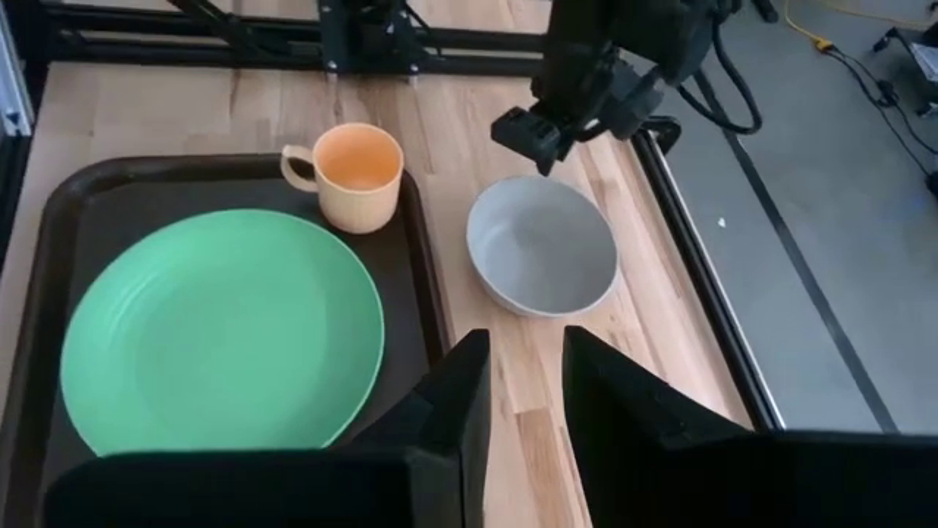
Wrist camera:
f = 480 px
the cup at 356,154 - width: 10.1 cm
the tray at 125,197 observed depth: 48.4 cm
depth at the bowl at 538,233: 58.5 cm
